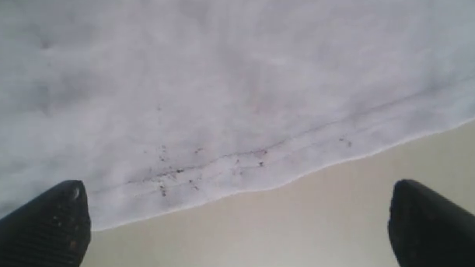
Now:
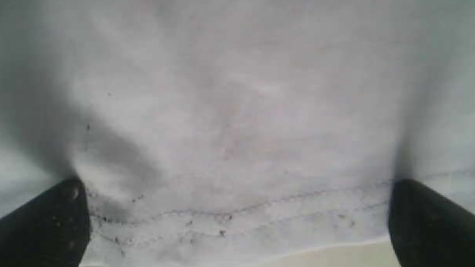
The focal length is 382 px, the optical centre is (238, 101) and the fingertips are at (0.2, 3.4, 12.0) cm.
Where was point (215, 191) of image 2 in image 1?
[252, 136]
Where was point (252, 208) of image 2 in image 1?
[279, 143]
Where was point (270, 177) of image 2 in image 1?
[288, 120]
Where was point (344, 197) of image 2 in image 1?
[342, 126]
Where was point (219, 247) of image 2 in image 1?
[260, 173]
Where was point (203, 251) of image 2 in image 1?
[250, 178]
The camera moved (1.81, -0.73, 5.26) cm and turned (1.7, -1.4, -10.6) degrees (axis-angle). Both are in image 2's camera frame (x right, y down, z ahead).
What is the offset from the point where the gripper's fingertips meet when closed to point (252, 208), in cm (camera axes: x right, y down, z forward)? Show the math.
Same point in image 1: (279, 143)
Lens distortion: small
Without the rotation = (279, 143) rotated by (-1.7, 1.4, 10.6) degrees = (279, 162)
Disparity in y = 162 - 208 = -46 px
Pixels from centre = 162 - 101 = 61 px
Depth = (focal length * move down - pixels from centre * move ahead) / disparity = (382 * (-0.73) - 61 * 5.26) / (-46) = (-278.86 - 320.86) / (-46) = -599.72 / (-46) = 13.0 cm
Right of the camera = (x - centre x) * depth / focal length = (252 - 238) * 13.0 / 382 = 0.5 cm
Down from the camera = (y - centre y) * depth / focal length = (208 - 101) * 13.0 / 382 = 3.6 cm
From the fingertips = (right, down, depth) - fingertips = (0.5, 3.6, 13.0) - (0.2, 3.4, 12.0) = (0.3, 0.2, 1.0) cm
Between the fingers? maybe
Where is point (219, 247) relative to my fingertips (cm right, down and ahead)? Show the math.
Same point in image 1: (260, 173)
Lens distortion: small
Without the rotation = (260, 173) rotated by (-1.7, 1.4, 10.6) degrees = (255, 189)
Disparity in y = 189 - 247 = -58 px
Pixels from centre = 189 - 101 = 88 px
Depth = (focal length * move down - pixels from centre * move ahead) / disparity = (382 * (-0.73) - 88 * 5.26) / (-58) = (-278.86 - 462.88) / (-58) = -741.74 / (-58) = 12.8 cm
Right of the camera = (x - centre x) * depth / focal length = (219 - 238) * 12.8 / 382 = -0.6 cm
Down from the camera = (y - centre y) * depth / focal length = (247 - 101) * 12.8 / 382 = 4.9 cm
From the fingertips = (right, down, depth) - fingertips = (-0.6, 4.9, 12.8) - (0.2, 3.4, 12.0) = (-0.8, 1.5, 0.8) cm
Between the fingers? maybe
